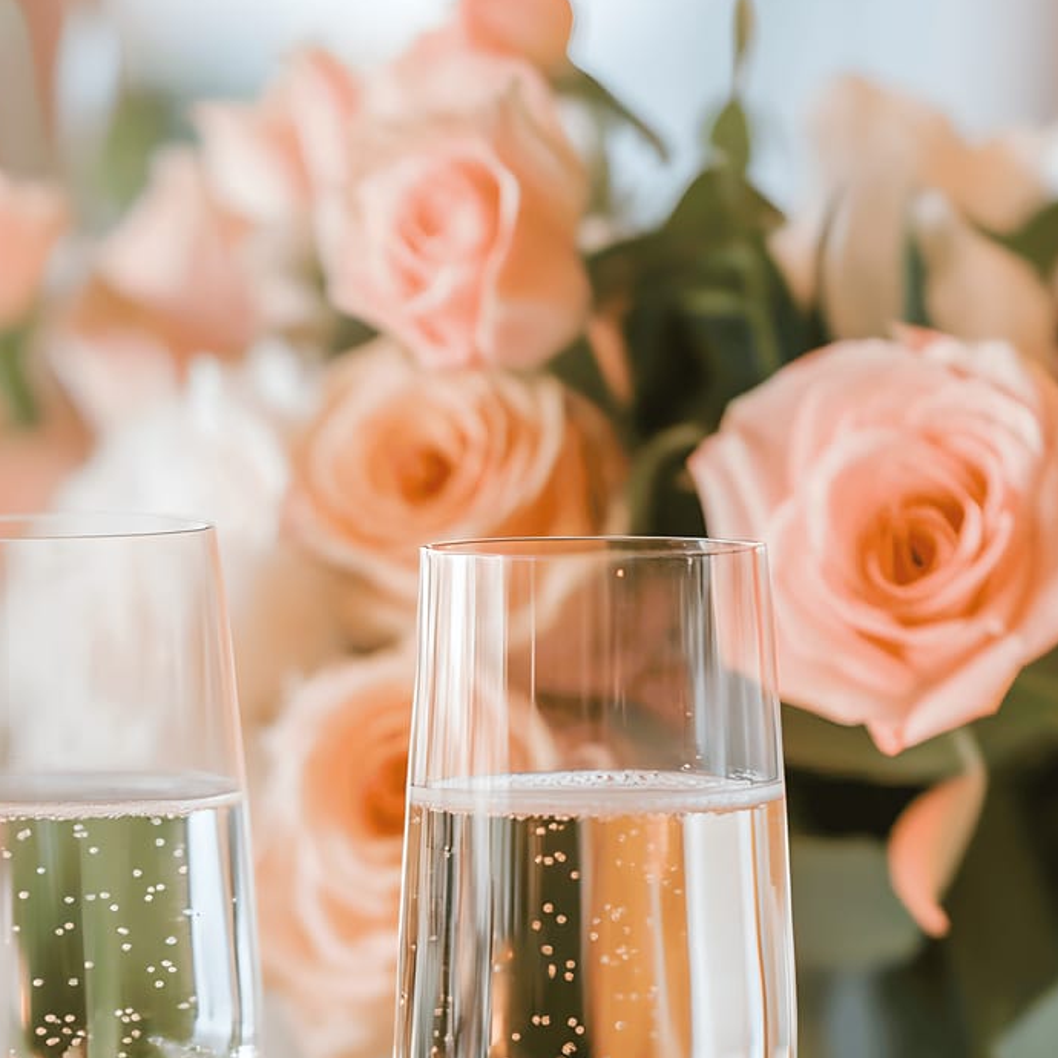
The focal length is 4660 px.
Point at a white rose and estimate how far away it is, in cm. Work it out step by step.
Position in the image: (236, 497)
Endpoints: (190, 368), (287, 686)
Size in the image = sqrt((287 - 190)^2 + (686 - 368)^2) = 332 px
True size: about 6.1 cm
Depth = focal length * true size / size in the image = 4660 * 6.1 / 332 = 85.6 cm
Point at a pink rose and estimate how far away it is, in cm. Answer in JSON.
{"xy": [336, 853], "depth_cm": 82.5}
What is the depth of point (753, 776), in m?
0.696
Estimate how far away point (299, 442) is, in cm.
84.4
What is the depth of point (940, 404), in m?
0.783
